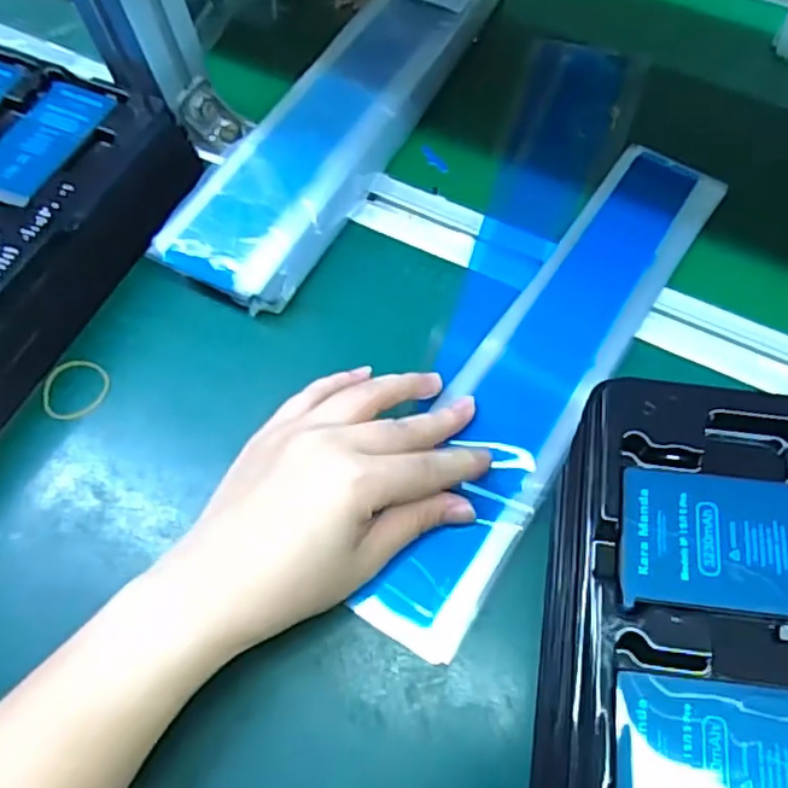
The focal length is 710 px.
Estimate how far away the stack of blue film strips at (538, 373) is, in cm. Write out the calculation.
Edges: (662, 158), (384, 634)
Physical span ≈ 30.0 cm
Span in pixels = √((662 - 384)² + (634 - 158)²) = 551 px
Depth = focal length × physical span / span in pixels = 710 × 30.0 / 551 = 38.7 cm
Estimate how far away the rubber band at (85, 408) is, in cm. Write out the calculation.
Edges: (41, 390), (109, 390)
Physical span ≈ 3.6 cm
Span in pixels = 109 - 41 = 68 px
Depth = focal length × physical span / span in pixels = 710 × 3.6 / 68 = 37.6 cm
